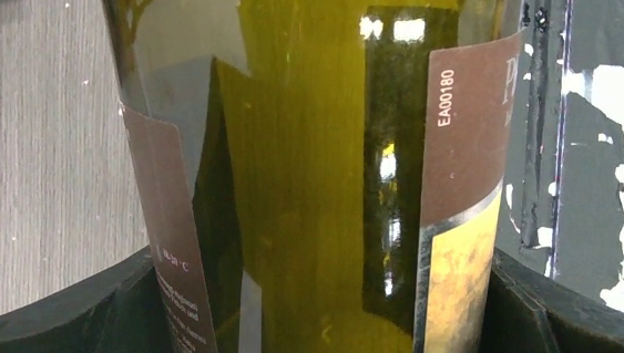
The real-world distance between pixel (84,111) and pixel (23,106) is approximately 3 cm.
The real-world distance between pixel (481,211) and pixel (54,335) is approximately 7 cm.
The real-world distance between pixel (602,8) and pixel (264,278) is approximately 30 cm.
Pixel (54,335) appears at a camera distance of 7 cm.
